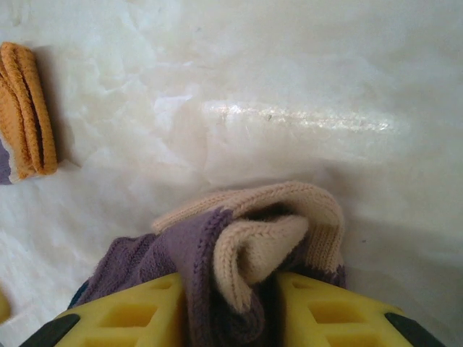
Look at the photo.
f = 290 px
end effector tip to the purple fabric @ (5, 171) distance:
19.3 cm
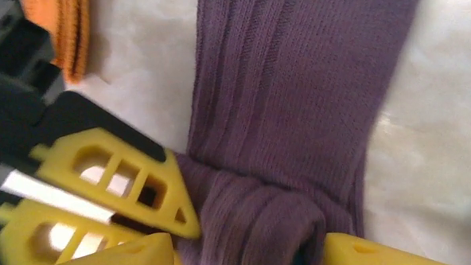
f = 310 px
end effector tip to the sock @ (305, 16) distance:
8.8 cm
